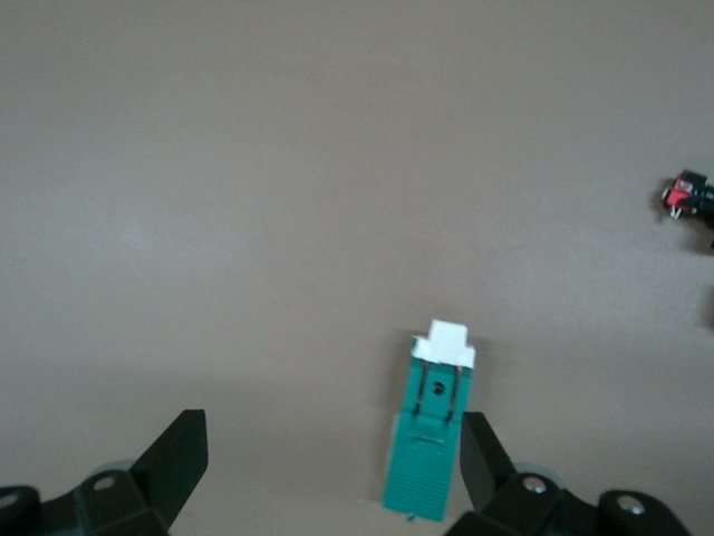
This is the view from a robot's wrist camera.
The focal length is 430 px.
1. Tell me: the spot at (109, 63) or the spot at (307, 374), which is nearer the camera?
spot at (307, 374)
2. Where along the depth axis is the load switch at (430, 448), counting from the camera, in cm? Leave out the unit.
29
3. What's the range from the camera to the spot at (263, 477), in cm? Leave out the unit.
33
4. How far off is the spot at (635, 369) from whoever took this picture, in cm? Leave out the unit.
32
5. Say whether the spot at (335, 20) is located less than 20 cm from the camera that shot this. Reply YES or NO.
NO
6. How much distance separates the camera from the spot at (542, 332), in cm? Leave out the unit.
33
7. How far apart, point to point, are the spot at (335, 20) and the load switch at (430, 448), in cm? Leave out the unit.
36
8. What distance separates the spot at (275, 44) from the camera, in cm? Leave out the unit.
38
